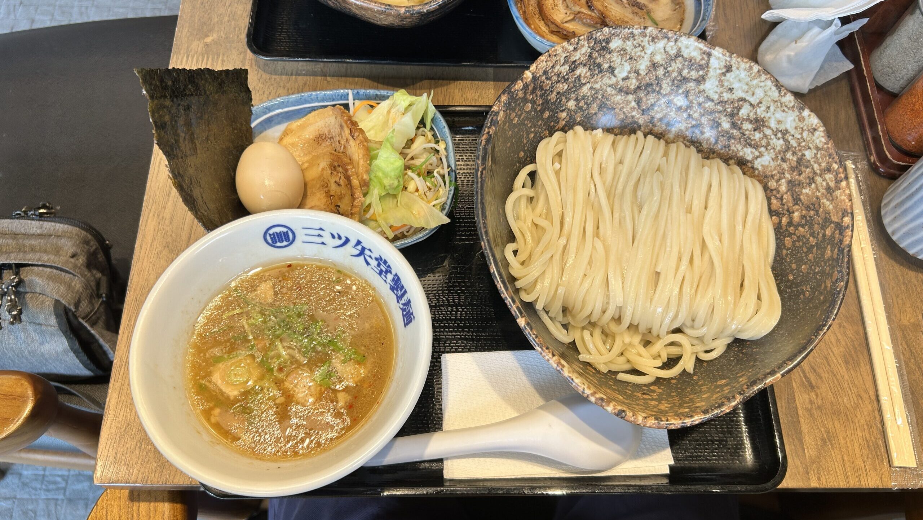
will need to grip the large ceramic noodle bowl at (661, 221), how wide is it
Answer in a sentence. Answer: The large ceramic noodle bowl at (661, 221) measures 26.2 centimeters across.
What is the depth value of the white ceramic spoon? Answer in a sentence. Answer: The distance from the camera to the white ceramic spoon is 36.0 centimeters.
Would the white ceramic soup bowl at (208, 282) go between two walls 30 centimeters apart? Answer yes or no. Answer: yes
Give me the depth of the black serving tray at (496, 328). Answer in a sentence. Answer: From where the picture was taken, the black serving tray at (496, 328) is about 42.4 centimeters away.
